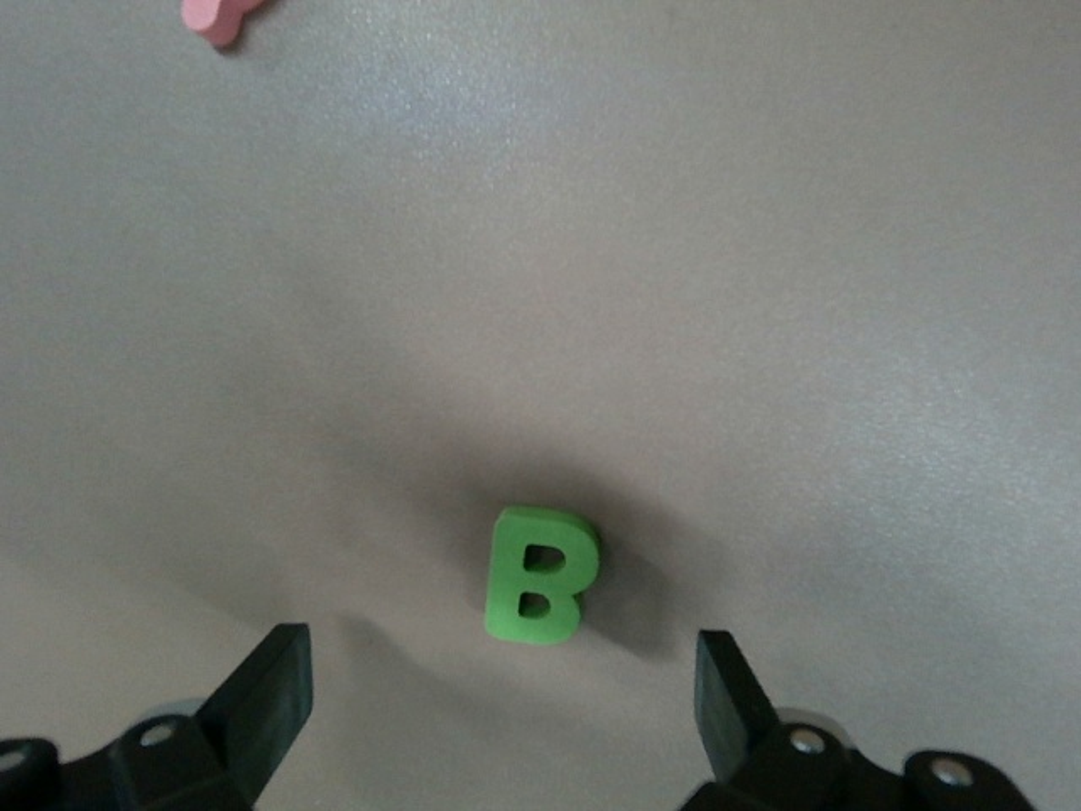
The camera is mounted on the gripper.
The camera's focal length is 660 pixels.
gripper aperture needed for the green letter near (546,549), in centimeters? Roughly 2.4cm.
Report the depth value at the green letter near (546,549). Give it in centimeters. It's about 15.5cm away.
